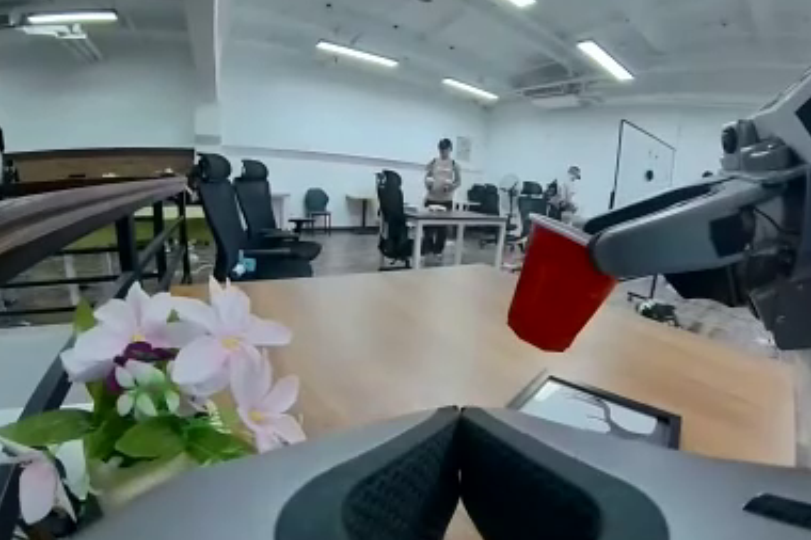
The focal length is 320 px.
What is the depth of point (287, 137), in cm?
490.6
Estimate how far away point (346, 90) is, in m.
5.263
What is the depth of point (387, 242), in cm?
306.1
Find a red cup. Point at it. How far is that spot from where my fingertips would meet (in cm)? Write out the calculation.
Where the fingertips would meet: at (474, 404), depth ≈ 11.0 cm
Red cup: at (562, 284), depth ≈ 18.5 cm
Forward = object depth - fingertip depth = 18.5 - 11.0 = 7.5 cm
Right of the fingertips ≈ 5.7 cm
Down from the fingertips ≈ -3.6 cm
Total distance = sqrt(forward^2 + right^2 + down^2) = sqrt(7.5^2 + 5.7^2 + (-3.6)^2) = 10.1 cm
